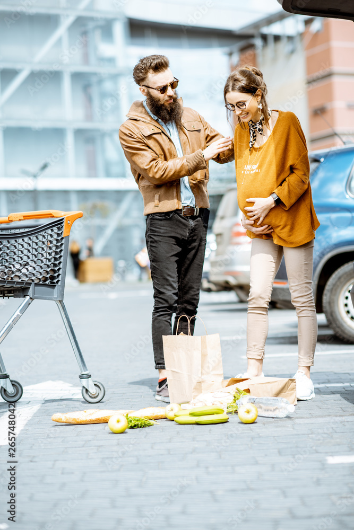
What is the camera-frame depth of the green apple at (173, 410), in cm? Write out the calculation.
Edges: (177, 404), (167, 418)
Real span parallel to the image plane ≈ 10.0 cm
Apparent span = √((177 - 167)² + (418 - 404)²) = 17 px
Focal length ≈ 1340 px
Depth = focal length · real span / apparent span = 1340 · 10.0 / 17 = 788.2 cm
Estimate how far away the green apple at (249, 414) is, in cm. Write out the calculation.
Edges: (248, 403), (248, 423)
Real span parallel to the image plane ≈ 11.0 cm
Apparent span = 423 - 403 = 20 px
Depth = focal length · real span / apparent span = 1340 · 11.0 / 20 = 737.0 cm
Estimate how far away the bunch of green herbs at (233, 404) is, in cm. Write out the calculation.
Edges: (240, 389), (227, 413)
Real span parallel to the image plane ≈ 16.0 cm
Apparent span = √((240 - 227)² + (413 - 389)²) = 27 px
Depth = focal length · real span / apparent span = 1340 · 16.0 / 27 = 794.1 cm
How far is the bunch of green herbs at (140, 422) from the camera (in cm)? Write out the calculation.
Edges: (125, 417), (155, 422)
Real span parallel to the image plane ≈ 16.3 cm
Apparent span = √((155 - 125)² + (422 - 417)²) = 30 px
Depth = focal length · real span / apparent span = 1340 · 16.3 / 30 = 728.1 cm
